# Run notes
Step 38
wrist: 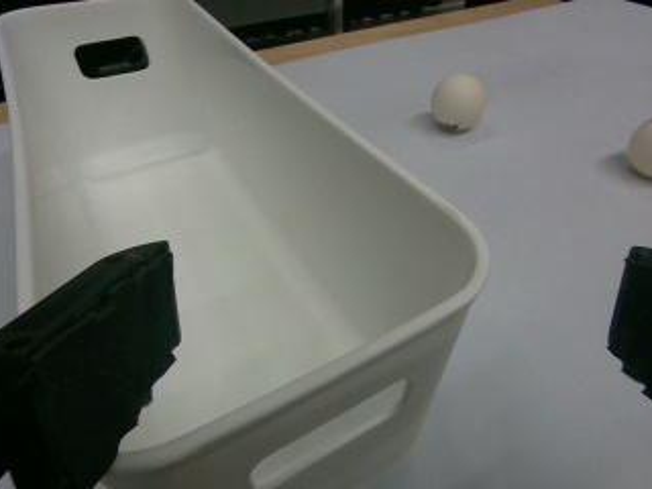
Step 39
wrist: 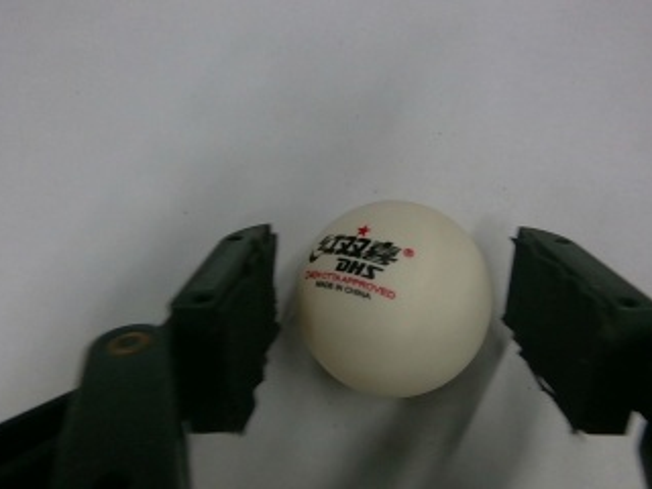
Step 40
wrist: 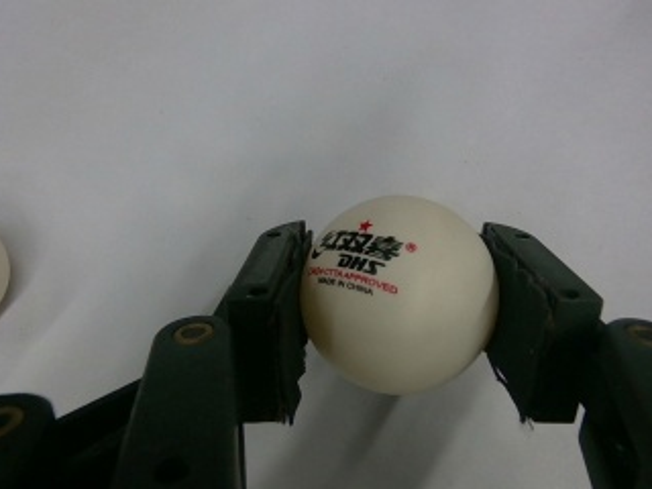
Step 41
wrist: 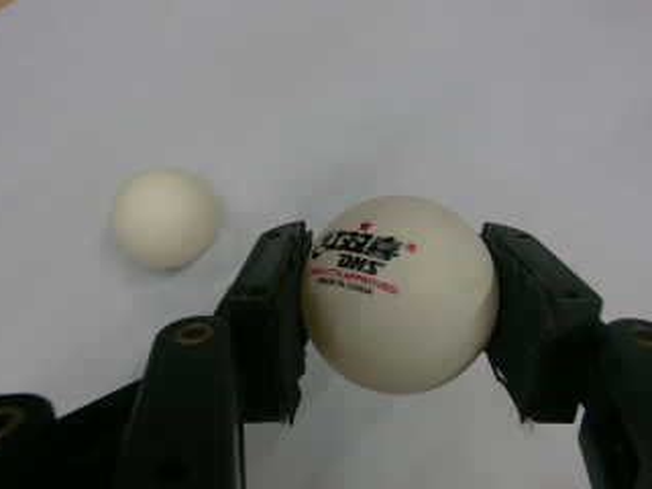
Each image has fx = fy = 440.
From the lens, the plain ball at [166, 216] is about 0.168 metres away.
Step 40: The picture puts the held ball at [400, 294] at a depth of 0.067 metres.
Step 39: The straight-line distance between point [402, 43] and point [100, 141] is 0.094 metres.
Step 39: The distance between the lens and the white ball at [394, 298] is 0.075 metres.
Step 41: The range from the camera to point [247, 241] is 0.200 metres.
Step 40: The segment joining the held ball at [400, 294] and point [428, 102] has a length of 0.108 metres.
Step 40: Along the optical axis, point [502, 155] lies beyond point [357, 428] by 0.020 metres.
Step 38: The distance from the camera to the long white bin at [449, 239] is 0.115 metres.
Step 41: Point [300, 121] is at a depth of 0.223 metres.
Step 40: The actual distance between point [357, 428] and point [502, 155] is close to 0.099 metres.
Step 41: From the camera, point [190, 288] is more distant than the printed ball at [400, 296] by 0.123 metres.
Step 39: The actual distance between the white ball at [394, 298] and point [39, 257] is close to 0.100 metres.
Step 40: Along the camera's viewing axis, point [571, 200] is 0.140 metres out.
